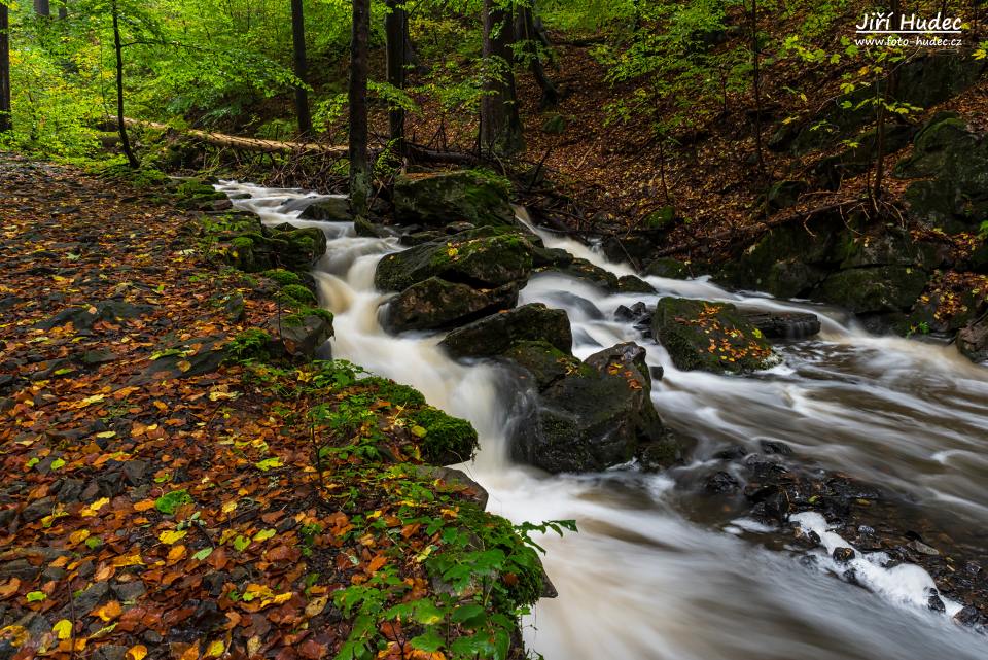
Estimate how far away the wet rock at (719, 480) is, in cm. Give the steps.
Endpoints: (703, 483), (740, 483)
Real size ≈ 36.5 cm
Apparent size = 740 − 703 = 37 px
Focal length ≈ 520 px
Depth = focal length × real size / apparent size = 520 × 36.5 / 37 = 513.0 cm
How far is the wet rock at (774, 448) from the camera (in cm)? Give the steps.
Endpoints: (759, 445), (792, 449)
Real size ≈ 37.2 cm
Apparent size = √((792 − 759)² + (449 − 445)²) = 33 px
Depth = focal length × real size / apparent size = 520 × 37.2 / 33 = 586.2 cm
